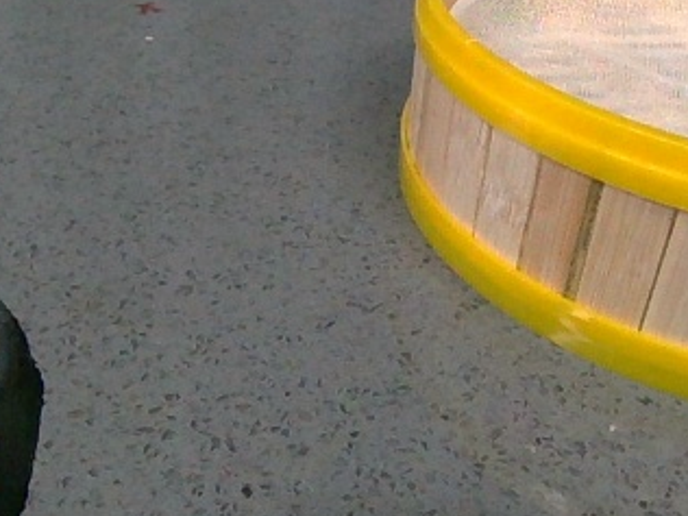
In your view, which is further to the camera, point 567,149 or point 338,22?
point 338,22

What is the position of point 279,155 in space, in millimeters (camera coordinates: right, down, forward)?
(-23, -37, 308)

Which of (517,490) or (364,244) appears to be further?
(364,244)

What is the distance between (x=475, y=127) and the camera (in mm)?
230

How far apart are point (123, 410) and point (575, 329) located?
0.378 feet

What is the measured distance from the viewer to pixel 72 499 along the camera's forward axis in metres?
0.185

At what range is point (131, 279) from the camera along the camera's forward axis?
0.805ft

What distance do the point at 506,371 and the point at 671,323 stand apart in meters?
0.042

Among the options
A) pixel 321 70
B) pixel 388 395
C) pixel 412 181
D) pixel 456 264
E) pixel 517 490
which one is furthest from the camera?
pixel 321 70

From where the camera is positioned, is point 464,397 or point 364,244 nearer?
point 464,397

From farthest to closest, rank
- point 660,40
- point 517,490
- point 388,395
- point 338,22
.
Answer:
1. point 338,22
2. point 660,40
3. point 388,395
4. point 517,490

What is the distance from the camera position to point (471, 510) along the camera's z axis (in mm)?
190

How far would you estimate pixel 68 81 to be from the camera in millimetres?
346

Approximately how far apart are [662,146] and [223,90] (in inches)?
7.93

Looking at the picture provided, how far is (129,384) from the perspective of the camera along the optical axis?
213 mm

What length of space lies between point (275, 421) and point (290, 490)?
2.0cm

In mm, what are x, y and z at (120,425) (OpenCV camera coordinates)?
(-52, 38, 202)

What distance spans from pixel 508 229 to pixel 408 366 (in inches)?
1.79

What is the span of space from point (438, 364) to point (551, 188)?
5.3cm

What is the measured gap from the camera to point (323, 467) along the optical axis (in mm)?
197

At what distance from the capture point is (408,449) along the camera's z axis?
0.203m

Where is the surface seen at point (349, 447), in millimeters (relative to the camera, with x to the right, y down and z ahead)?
(1, 43, 202)

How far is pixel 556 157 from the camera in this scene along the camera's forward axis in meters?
0.210
